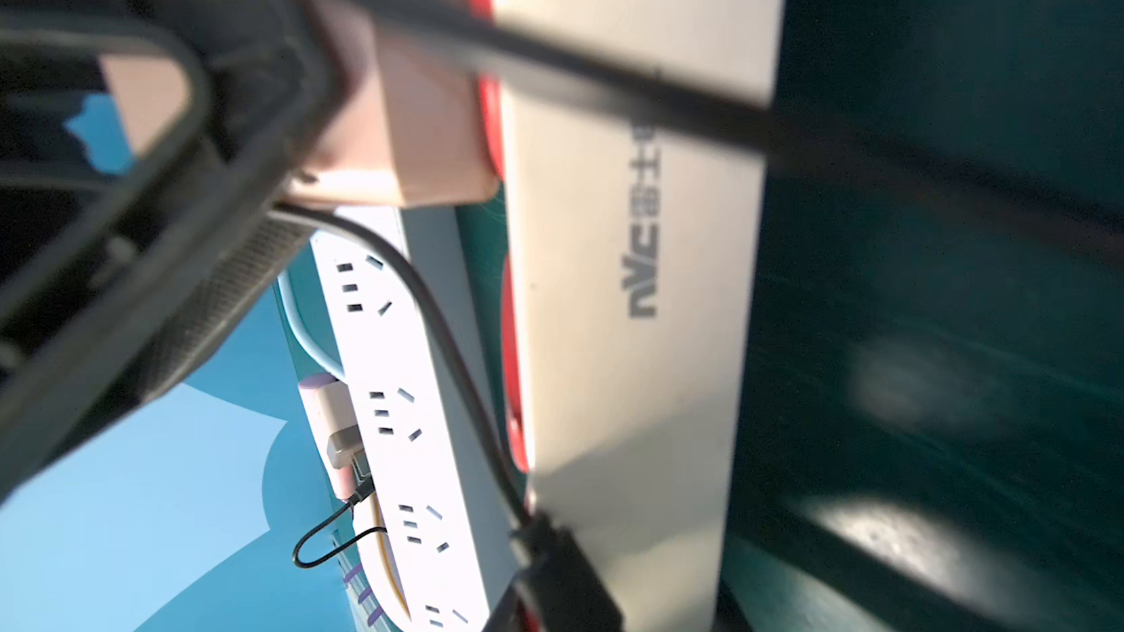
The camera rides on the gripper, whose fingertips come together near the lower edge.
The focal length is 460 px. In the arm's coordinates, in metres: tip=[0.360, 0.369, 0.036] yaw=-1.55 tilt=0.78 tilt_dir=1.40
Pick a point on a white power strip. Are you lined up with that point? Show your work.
White power strip: pixel (437, 494)
Where the gripper would land, going straight down: (694, 548)
Offset right in the picture: about -0.087 m
Offset up in the picture: about -0.017 m, ignoring height (the point only appears above the landing spot because of the viewpoint)
Picture right, in the arm's axes = (cos(yaw), sin(yaw)) = (cos(-1.55), sin(-1.55)) = (0.021, -1.000)
Picture up, in the arm's axes = (-sin(yaw), cos(yaw)) = (1.000, 0.021)
Move = offset right * picture right + offset up * picture up = -0.087 * (0.021, -1.000) + (-0.017) * (1.000, 0.021) = (-0.019, 0.087) m
Target = tip + move = (0.360, 0.369) + (-0.019, 0.087) = (0.341, 0.456) m
Distance to move = sqrt((-0.019)^2 + 0.087^2) = 0.089 m
Lined up (within 0.02 m)? 0.089 >= 0.02, so no
